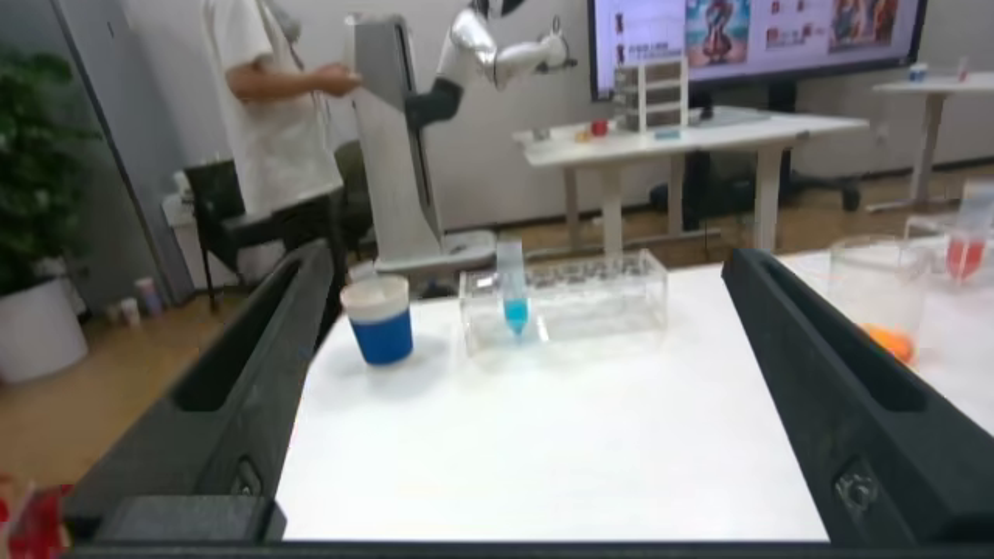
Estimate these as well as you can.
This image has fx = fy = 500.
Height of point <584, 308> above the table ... 24 mm
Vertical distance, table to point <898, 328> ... 50 mm
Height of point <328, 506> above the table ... 0 mm
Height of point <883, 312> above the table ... 64 mm
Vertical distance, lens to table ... 297 mm
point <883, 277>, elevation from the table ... 98 mm
